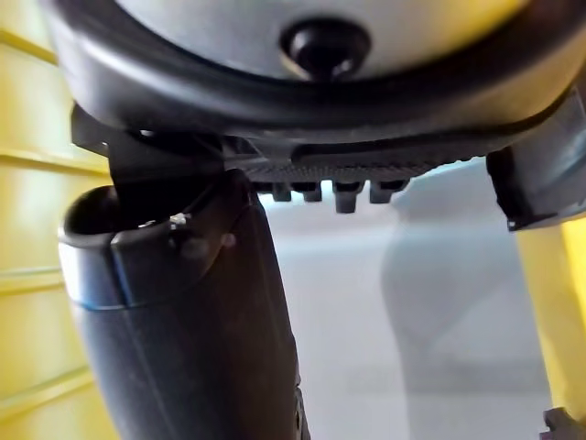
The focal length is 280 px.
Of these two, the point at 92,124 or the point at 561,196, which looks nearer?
the point at 92,124

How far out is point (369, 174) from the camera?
86 millimetres

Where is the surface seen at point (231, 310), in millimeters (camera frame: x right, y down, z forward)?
(-16, 21, 67)

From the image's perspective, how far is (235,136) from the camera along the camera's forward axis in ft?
0.20

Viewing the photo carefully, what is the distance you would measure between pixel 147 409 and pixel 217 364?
0.02m

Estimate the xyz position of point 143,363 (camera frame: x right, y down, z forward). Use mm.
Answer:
(-34, 30, 60)

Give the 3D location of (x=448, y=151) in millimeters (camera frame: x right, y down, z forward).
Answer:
(36, -17, 67)

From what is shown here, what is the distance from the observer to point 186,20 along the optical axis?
0.155 ft

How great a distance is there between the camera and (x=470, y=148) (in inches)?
2.60

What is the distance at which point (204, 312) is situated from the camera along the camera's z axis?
61 mm

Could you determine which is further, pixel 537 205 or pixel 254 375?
pixel 537 205

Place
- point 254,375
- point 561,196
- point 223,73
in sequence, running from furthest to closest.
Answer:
point 561,196 > point 254,375 > point 223,73

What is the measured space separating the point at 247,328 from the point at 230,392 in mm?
15

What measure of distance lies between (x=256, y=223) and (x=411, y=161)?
45mm

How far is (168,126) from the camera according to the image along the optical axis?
0.06 m

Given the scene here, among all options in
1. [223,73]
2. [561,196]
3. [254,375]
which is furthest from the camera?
[561,196]

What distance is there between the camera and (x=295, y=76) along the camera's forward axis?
0.177ft

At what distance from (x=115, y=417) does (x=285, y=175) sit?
7.7cm

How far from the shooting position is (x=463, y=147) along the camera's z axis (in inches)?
2.59

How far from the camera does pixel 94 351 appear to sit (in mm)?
62

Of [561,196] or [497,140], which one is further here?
[561,196]

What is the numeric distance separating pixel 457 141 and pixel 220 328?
70 mm
